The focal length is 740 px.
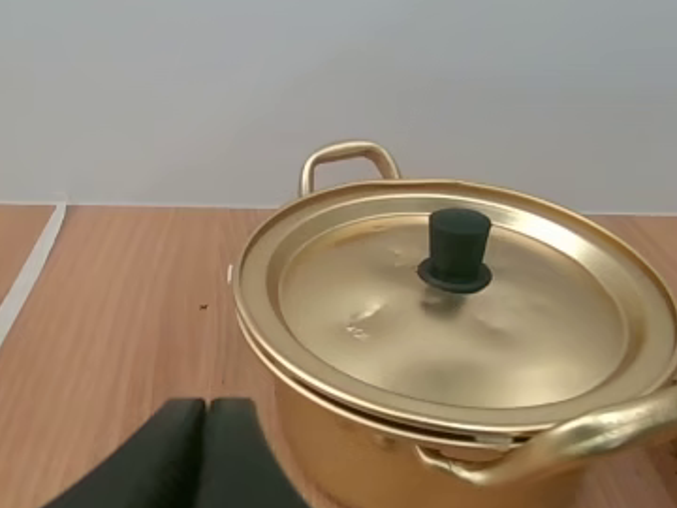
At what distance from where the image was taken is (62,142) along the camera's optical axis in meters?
0.468

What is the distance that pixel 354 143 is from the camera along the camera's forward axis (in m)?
0.367

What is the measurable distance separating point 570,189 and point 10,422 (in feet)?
1.231

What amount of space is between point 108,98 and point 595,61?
30.4 centimetres

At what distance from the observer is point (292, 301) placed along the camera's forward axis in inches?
11.21

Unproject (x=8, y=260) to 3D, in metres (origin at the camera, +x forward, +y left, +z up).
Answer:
(0.427, 0.199, -0.004)

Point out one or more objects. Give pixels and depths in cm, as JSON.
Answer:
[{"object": "black knob", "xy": [456, 253], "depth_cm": 27.8}, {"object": "gold pot", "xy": [465, 437], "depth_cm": 22.3}]

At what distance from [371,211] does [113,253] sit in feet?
0.594

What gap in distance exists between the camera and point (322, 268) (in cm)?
30.4

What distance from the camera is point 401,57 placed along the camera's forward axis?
0.452 metres

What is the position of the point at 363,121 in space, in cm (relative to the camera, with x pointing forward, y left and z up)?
(47.3, -1.5, 8.5)

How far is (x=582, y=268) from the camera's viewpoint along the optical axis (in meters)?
0.321

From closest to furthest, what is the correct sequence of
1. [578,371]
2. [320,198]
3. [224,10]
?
[578,371] < [320,198] < [224,10]

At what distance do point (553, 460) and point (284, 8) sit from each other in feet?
1.029

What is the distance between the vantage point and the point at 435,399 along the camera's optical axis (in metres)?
0.240

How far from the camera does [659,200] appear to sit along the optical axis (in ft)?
1.685

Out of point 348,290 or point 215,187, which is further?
point 215,187

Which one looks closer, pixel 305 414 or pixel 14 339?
pixel 305 414
